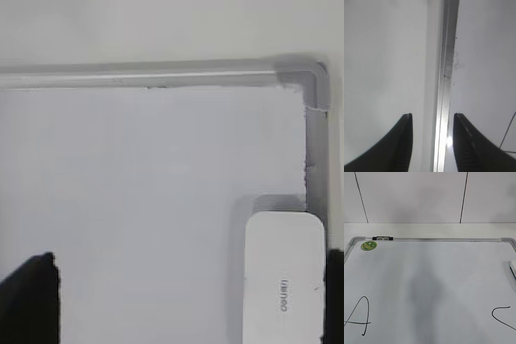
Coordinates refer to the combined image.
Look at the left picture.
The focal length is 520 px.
What's the depth of the surface at (136, 25) in this frame (cm)? -> 49.9cm
Tell me the distance from the camera to the surface at (296, 221). (in cm) -> 42.2cm
I'm trying to tell which is farther from the camera, the surface at (43, 88) or the eraser at (284, 296). -> the surface at (43, 88)
Can you estimate how far the surface at (142, 8) is from the blackboard at (314, 76) (cm)? -> 17.5cm
The surface at (201, 134): less than 21cm from camera? True or false? -> false
Give the 3D distance separating the surface at (229, 172) and the eraser at (284, 296). (in cm) -> 11.4cm
